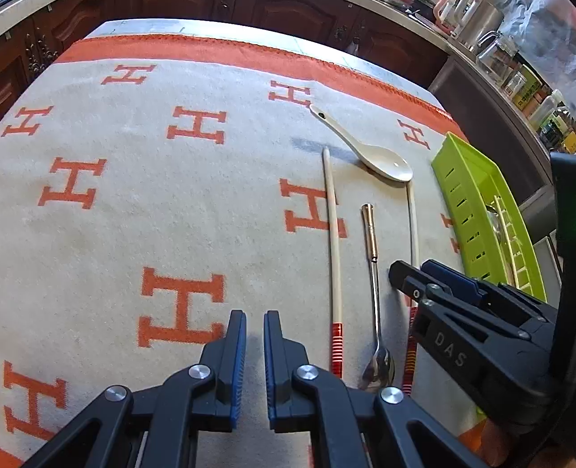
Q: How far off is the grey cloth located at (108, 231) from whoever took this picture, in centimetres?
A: Roughly 13.8 centimetres from the viewpoint.
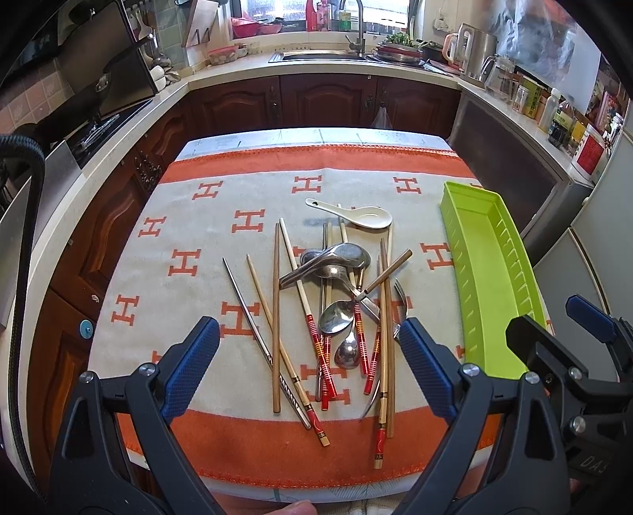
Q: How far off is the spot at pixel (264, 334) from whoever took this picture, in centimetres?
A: Roughly 24.4 centimetres from the viewpoint.
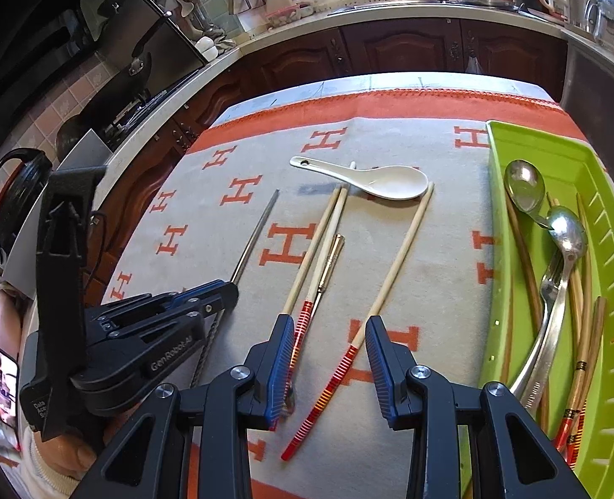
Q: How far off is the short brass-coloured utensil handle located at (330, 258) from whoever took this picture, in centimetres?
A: Roughly 19.3 centimetres from the viewpoint.
